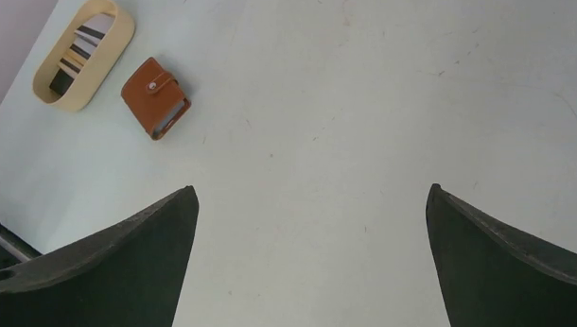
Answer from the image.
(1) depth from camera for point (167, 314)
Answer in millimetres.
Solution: 124 mm.
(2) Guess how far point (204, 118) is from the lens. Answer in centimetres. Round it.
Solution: 55 cm.
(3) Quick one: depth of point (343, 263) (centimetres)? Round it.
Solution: 42 cm.
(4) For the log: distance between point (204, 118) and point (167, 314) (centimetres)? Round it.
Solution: 45 cm.
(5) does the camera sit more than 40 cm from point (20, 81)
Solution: Yes.
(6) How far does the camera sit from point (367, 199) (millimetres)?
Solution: 424 mm.
